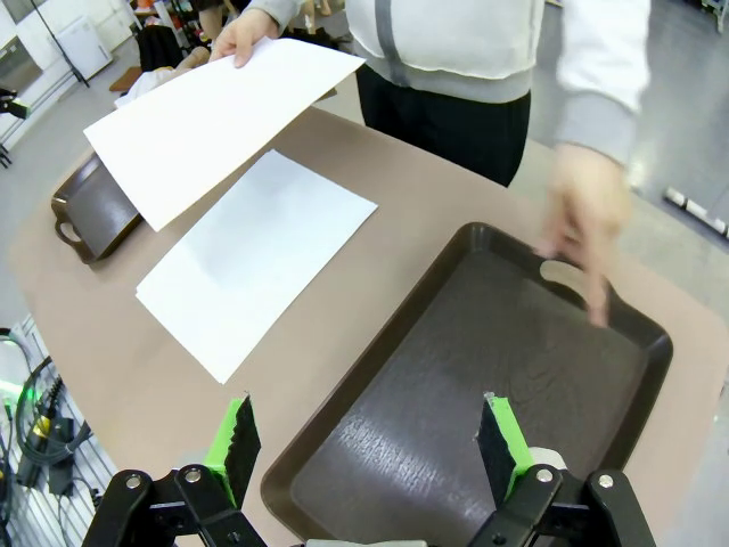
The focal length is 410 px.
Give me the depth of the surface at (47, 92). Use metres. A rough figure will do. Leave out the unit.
2.72

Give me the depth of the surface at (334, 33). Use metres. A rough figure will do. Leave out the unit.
2.38

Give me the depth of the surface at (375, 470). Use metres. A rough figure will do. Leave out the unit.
0.38

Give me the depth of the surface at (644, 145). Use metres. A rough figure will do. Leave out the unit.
1.68

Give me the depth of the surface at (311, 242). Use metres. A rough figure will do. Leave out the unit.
0.52

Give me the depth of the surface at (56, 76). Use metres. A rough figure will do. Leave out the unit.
2.72

